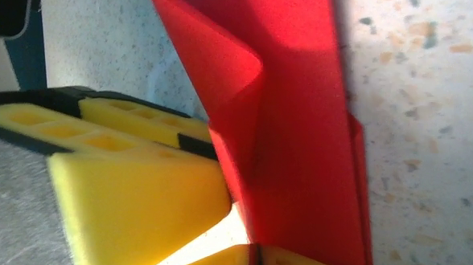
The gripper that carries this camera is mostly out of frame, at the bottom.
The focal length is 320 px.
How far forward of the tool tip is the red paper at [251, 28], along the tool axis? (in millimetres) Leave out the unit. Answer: 27
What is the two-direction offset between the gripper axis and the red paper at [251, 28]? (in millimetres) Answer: 2 left / 62 up
